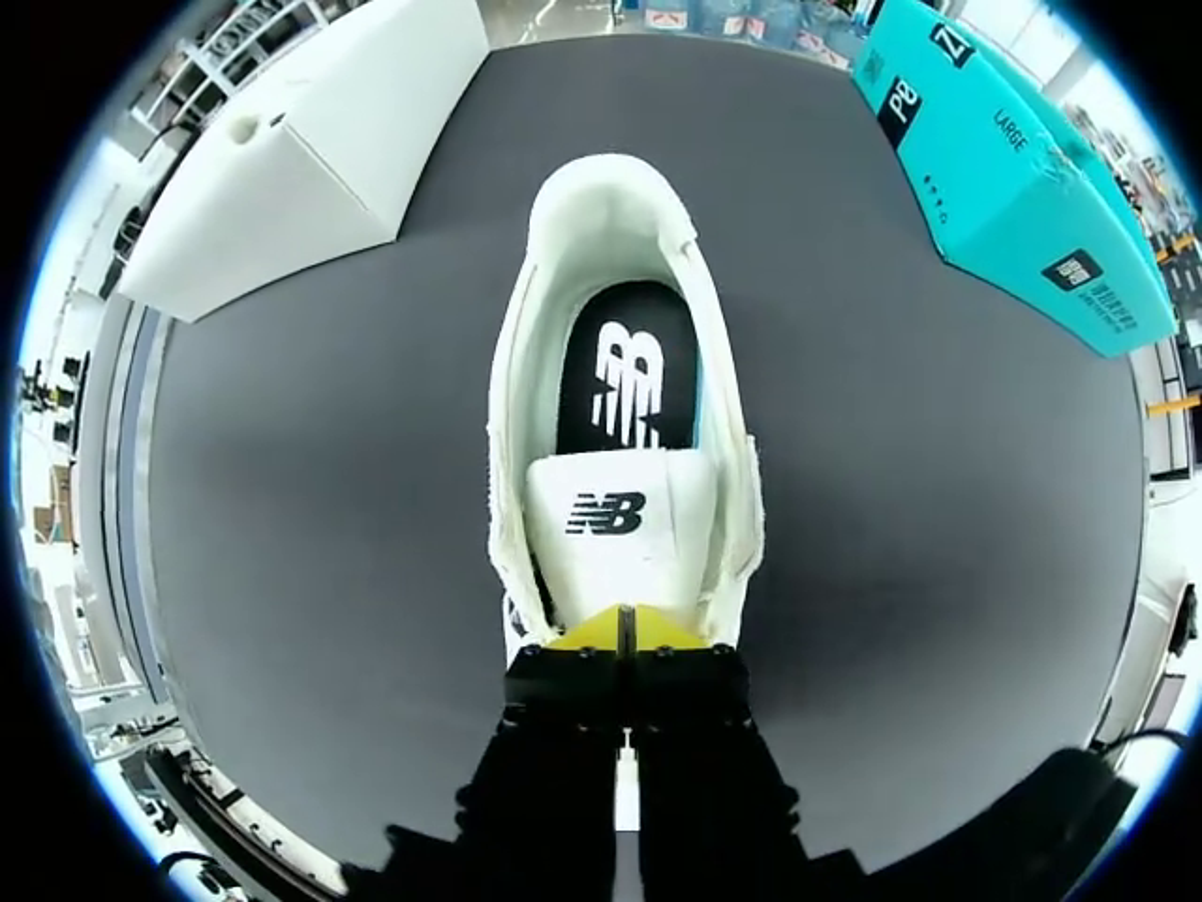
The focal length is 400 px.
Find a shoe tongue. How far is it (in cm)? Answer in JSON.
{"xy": [620, 521], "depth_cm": 11.1}
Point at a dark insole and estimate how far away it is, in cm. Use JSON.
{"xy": [628, 386], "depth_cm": 15.8}
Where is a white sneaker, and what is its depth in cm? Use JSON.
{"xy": [624, 465], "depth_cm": 11.6}
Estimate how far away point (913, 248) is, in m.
0.204
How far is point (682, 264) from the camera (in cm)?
11.3
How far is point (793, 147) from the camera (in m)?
0.212
